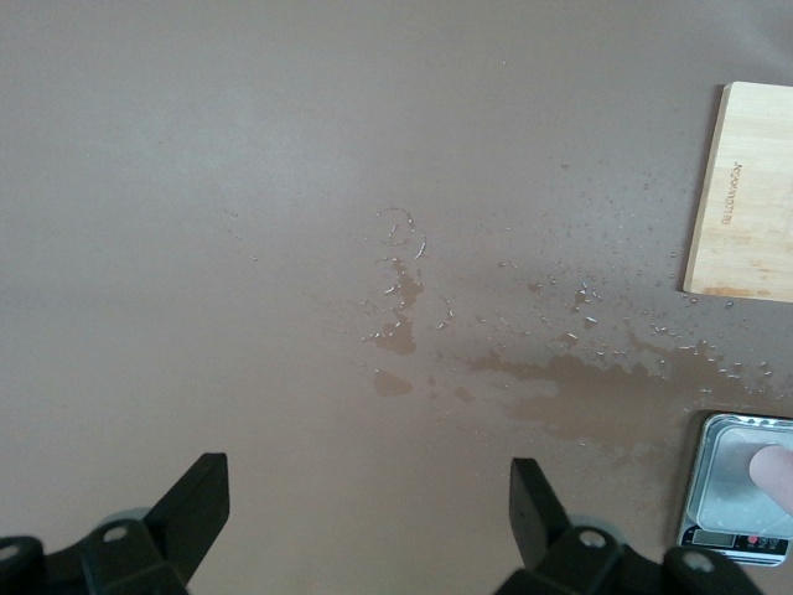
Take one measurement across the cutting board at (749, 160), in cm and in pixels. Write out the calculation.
True size ≈ 24.0 cm
Endpoints: (737, 297), (756, 84)
Size in the image = √((756 − 737)² + (297 − 84)²) = 214 px
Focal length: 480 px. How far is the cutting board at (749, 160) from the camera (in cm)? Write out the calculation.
Depth = focal length × true size / size in the image = 480 × 24.0 / 214 = 53.8 cm
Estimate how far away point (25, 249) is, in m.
0.574
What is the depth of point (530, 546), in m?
0.126
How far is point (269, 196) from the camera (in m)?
0.565
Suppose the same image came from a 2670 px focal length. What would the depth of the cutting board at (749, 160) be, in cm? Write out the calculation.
Depth = focal length × true size / size in the image = 2670 × 24.0 / 214 = 299.4 cm
